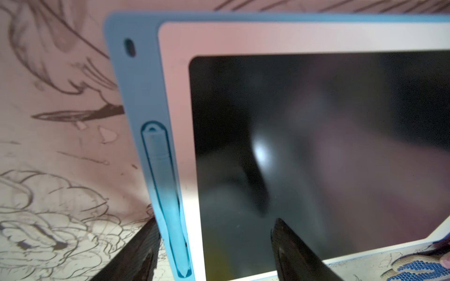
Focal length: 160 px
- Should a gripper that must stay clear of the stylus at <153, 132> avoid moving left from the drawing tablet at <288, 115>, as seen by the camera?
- yes
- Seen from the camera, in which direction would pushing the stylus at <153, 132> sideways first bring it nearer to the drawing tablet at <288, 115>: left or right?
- right
